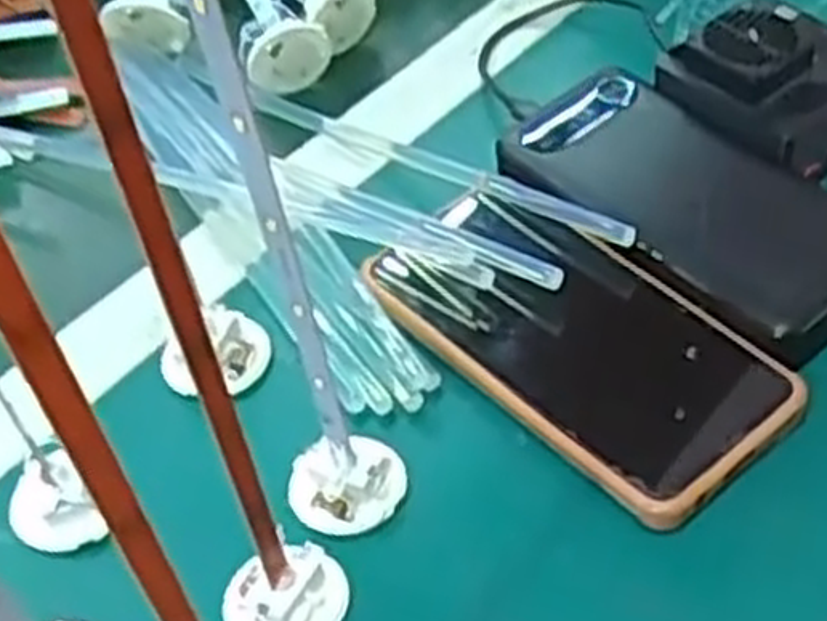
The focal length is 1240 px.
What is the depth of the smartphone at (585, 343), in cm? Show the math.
Edge pixels: (443, 213), (753, 461)
True size across the line of sight ≈ 14.5 cm
Size in pixels = sqrt((753 - 443)^2 + (461 - 213)^2) = 397 px
Depth = focal length * true size / size in pixels = 1240 * 14.5 / 397 = 45.3 cm
